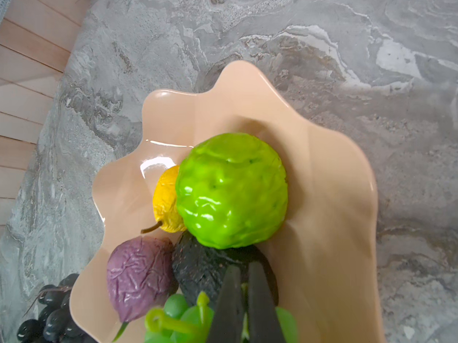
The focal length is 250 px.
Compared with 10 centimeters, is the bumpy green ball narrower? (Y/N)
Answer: Y
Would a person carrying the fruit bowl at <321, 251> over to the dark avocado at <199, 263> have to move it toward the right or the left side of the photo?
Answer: left
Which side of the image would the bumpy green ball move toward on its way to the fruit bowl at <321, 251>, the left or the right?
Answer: right
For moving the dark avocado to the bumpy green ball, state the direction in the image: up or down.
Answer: up
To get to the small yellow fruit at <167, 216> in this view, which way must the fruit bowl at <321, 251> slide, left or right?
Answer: left
